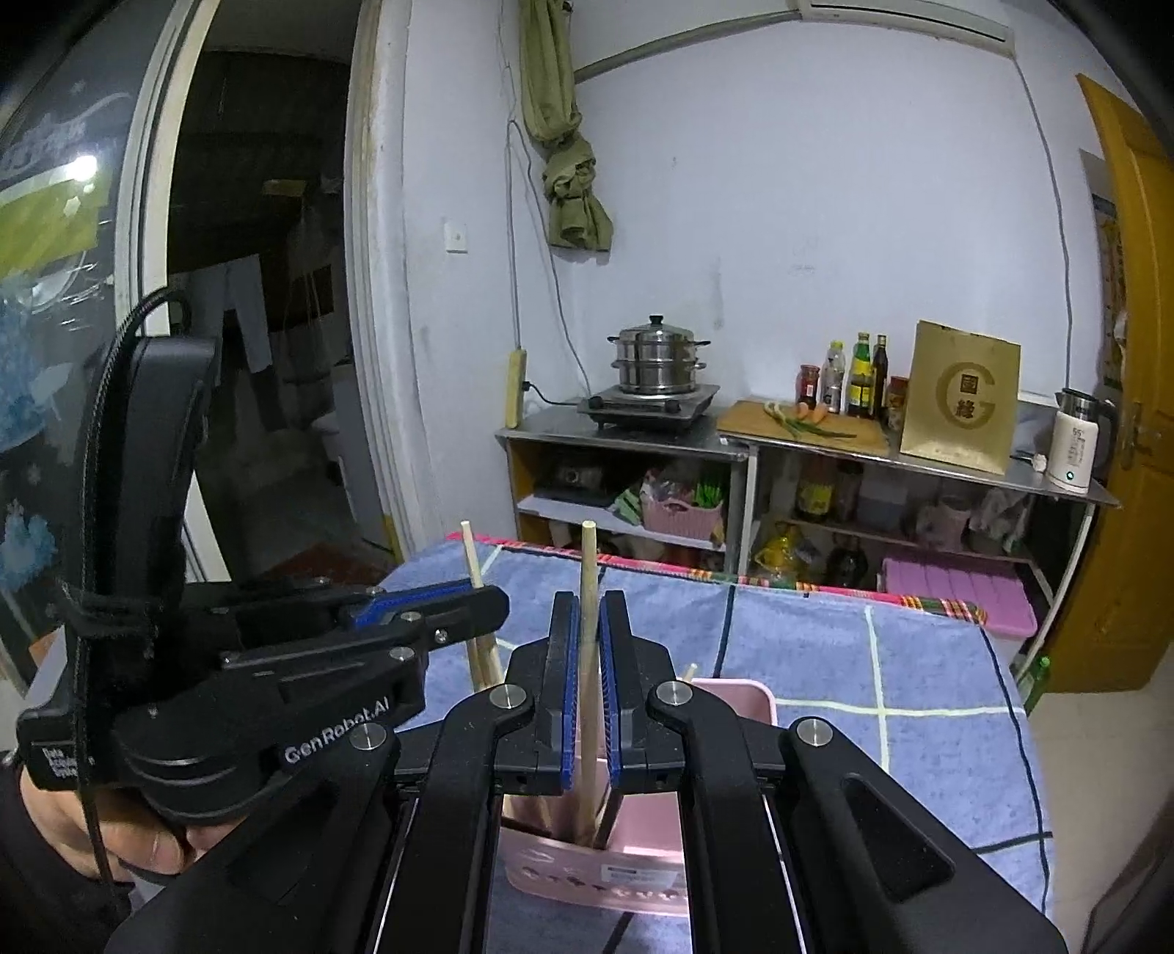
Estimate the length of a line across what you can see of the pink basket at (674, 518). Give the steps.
Actual span ≈ 21.3 cm
Opposite edges: (642, 513), (718, 523)
Span in pixels = √((718 - 642)² + (523 - 513)²) = 77 px
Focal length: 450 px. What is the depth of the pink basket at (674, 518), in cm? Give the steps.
Distance from the camera = focal length × actual span / span in pixels = 450 × 21.3 / 77 = 124.5 cm
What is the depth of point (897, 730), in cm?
28.5
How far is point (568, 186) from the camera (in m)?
1.293
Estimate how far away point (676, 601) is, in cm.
49.2
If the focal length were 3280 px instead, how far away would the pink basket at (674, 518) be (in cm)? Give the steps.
Distance from the camera = focal length × actual span / span in pixels = 3280 × 21.3 / 77 = 907.3 cm
